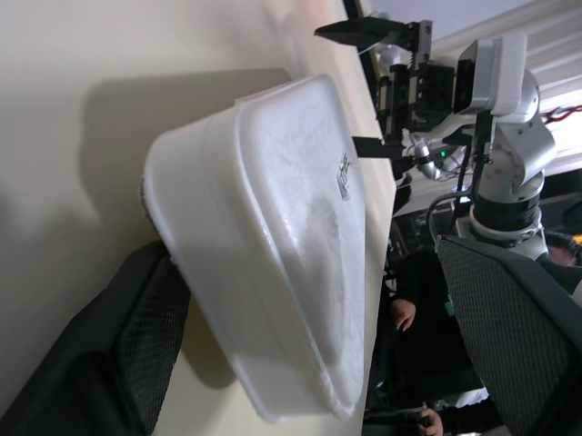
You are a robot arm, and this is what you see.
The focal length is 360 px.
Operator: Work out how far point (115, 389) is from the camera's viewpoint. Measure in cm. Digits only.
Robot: 6.0
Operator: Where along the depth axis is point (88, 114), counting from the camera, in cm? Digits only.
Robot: 9.2
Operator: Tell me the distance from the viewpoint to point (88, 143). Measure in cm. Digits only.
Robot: 9.1
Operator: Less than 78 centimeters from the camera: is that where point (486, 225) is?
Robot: yes
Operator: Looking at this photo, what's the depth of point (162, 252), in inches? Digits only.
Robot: 3.1
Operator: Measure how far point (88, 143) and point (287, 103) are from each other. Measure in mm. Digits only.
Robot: 53
